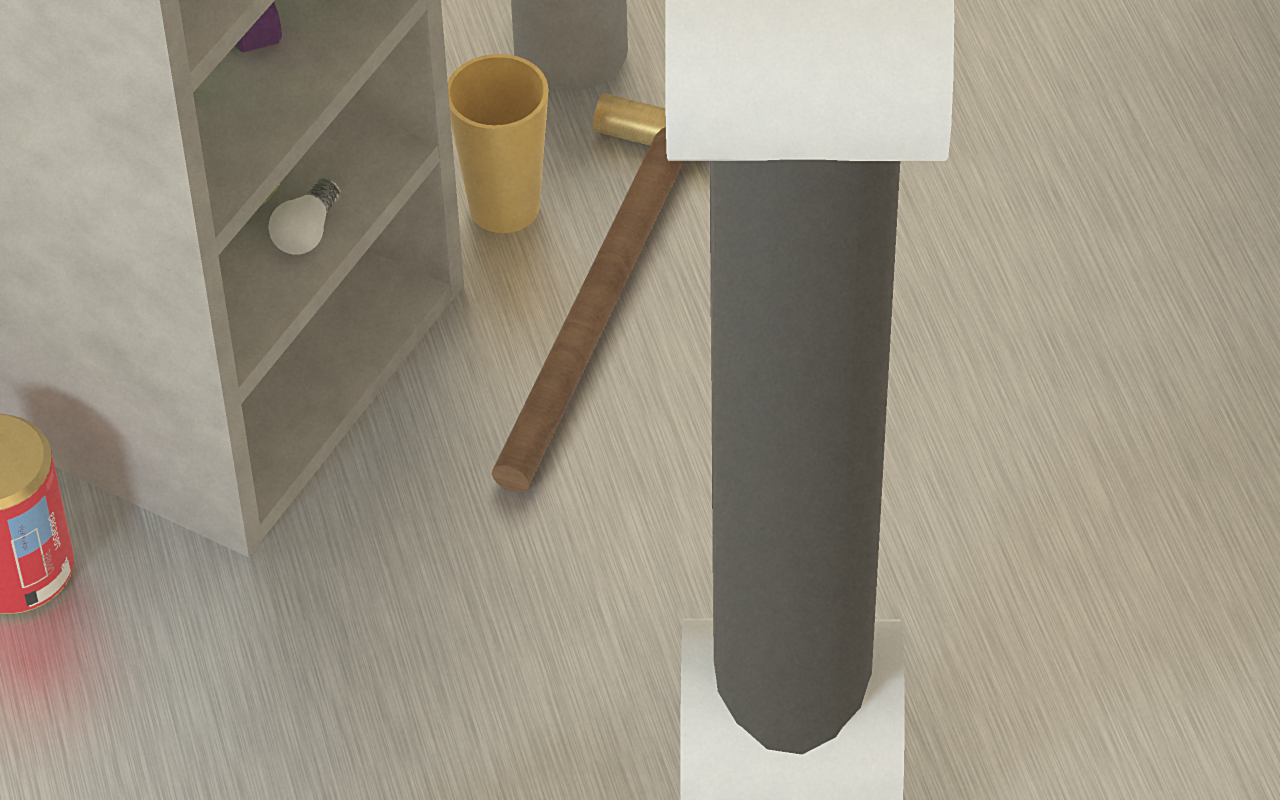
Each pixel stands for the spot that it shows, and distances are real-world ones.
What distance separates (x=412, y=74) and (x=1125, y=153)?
1.683 ft

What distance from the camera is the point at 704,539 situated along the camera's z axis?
2.38 m

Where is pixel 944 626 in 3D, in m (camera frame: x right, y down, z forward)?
(0.183, 0.136, 2.340)

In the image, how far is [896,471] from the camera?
2.42 metres

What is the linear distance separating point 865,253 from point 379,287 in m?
0.83

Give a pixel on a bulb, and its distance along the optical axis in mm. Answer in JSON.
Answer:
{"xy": [303, 218], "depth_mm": 2319}

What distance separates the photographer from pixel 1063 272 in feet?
8.26

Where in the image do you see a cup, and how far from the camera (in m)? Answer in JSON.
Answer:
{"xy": [500, 138], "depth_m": 2.463}

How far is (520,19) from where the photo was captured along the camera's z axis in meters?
2.60

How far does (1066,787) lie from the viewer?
7.432 ft

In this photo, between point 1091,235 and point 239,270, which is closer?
point 239,270

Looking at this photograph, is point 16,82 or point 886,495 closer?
point 16,82

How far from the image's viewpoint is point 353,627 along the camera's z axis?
2.35 meters

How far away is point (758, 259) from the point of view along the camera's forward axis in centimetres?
171.1

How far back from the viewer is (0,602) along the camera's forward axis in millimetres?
2344

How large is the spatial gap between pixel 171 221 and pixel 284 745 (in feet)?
1.11

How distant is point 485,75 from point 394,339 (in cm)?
18.3

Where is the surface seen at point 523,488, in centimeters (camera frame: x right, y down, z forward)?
(-7.2, 5.5, 240.3)

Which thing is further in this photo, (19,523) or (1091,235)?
(1091,235)
